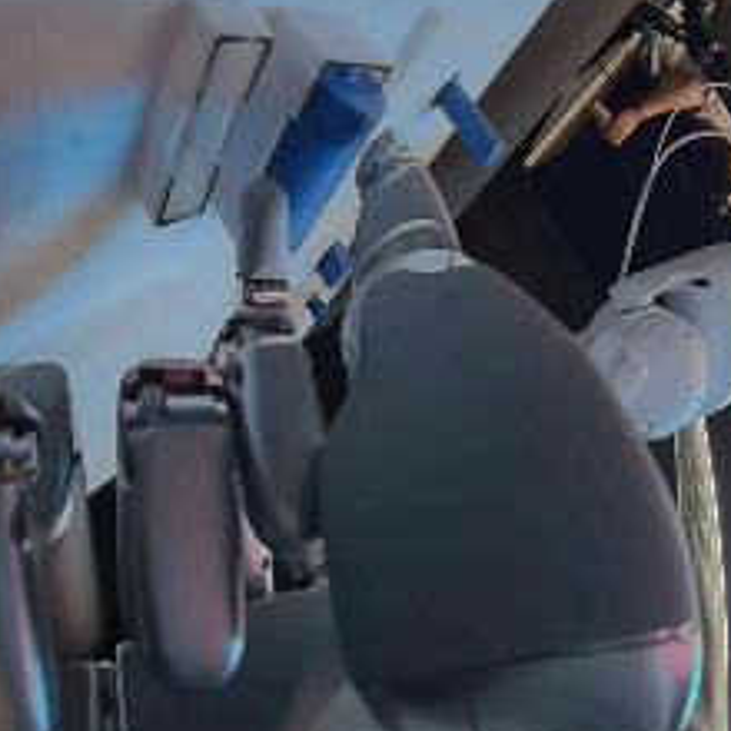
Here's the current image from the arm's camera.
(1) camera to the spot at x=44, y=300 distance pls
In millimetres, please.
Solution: about 119 mm
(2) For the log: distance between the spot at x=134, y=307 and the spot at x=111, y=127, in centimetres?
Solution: about 8.4 cm
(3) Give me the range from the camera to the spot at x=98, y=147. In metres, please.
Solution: about 0.095 m
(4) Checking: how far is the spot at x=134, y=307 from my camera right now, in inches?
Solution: about 6.6 in
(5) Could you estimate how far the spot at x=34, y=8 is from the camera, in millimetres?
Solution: about 57 mm
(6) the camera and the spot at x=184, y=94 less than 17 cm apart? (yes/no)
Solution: yes
